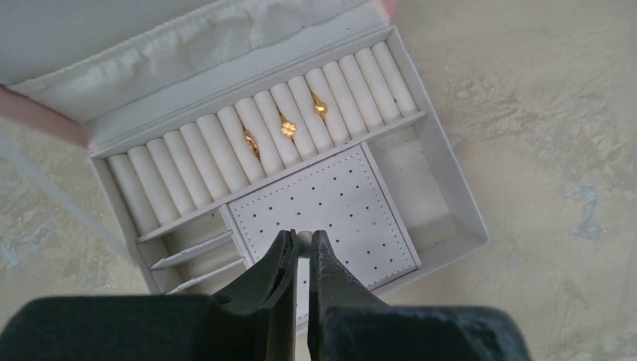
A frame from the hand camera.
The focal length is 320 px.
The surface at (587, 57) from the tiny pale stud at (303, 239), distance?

35.9 cm

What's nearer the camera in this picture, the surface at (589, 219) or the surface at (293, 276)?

the surface at (293, 276)

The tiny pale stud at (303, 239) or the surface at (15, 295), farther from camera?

the surface at (15, 295)

